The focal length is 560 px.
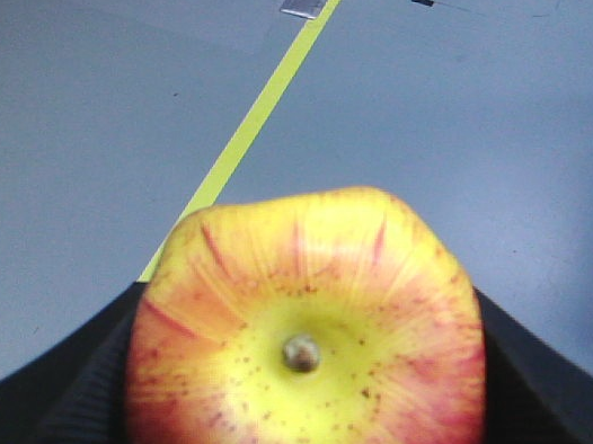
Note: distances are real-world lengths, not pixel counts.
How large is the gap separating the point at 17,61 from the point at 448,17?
1.25m

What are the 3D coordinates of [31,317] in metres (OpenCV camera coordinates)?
(-0.568, 0.203, 1.228)

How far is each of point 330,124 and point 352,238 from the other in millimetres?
1330

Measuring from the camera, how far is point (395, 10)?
157.2 cm

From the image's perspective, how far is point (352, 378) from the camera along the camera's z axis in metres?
0.09

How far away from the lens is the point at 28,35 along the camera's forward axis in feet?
5.45

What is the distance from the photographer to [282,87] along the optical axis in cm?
147.1

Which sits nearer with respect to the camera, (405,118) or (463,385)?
(463,385)

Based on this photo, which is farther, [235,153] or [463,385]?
[235,153]

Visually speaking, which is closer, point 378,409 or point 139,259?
point 378,409

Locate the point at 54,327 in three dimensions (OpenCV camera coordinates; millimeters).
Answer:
(-511, 222, 1212)

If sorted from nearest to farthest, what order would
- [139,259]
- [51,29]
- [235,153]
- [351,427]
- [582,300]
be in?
[351,427], [582,300], [139,259], [235,153], [51,29]

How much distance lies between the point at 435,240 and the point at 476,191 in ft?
4.05

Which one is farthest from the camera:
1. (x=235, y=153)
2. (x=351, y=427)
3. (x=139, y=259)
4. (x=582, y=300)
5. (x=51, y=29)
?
(x=51, y=29)

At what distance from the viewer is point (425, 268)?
93 mm

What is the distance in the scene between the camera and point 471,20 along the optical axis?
1.52 metres

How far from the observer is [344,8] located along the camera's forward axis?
62.86 inches

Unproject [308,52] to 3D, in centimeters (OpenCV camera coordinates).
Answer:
(3.3, -47.5, 152.6)

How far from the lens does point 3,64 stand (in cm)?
160.9

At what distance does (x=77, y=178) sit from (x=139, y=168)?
0.15 meters

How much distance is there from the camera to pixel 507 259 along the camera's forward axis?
1182 millimetres

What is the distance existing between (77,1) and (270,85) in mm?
729

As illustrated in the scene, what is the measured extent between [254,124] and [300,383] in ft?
4.47
